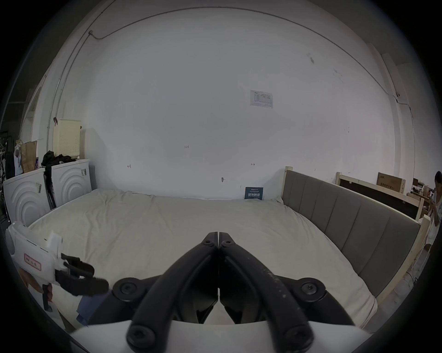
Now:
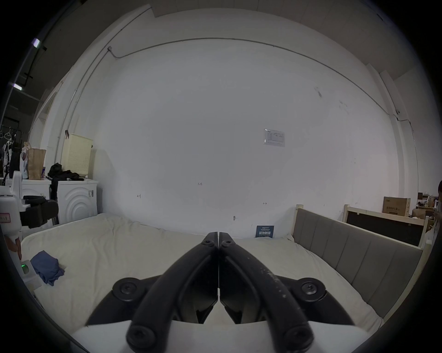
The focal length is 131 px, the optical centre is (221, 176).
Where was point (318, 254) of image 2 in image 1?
[307, 216]
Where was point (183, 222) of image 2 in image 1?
[173, 187]
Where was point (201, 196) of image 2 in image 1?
[188, 159]
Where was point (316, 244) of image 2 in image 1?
[305, 205]
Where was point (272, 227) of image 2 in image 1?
[261, 189]
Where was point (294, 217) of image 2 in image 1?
[283, 179]
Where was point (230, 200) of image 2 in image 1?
[218, 162]
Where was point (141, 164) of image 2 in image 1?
[129, 135]
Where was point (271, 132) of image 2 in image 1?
[258, 93]
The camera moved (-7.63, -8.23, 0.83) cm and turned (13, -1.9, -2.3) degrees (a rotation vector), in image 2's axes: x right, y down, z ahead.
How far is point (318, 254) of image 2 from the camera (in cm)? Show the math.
Match in image 1: (307, 216)
Lens distortion: too large to triangulate
Depth by eye ≈ 60.7 cm
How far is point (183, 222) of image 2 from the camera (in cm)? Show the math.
Match in image 1: (173, 187)
Lens distortion: small
Without the rotation = (173, 187) rotated by (-13, 1.9, 2.3) degrees = (175, 216)
Disparity in x = 175 - 183 = -8 px, too small to triangulate
Depth by eye ≈ 114.8 cm
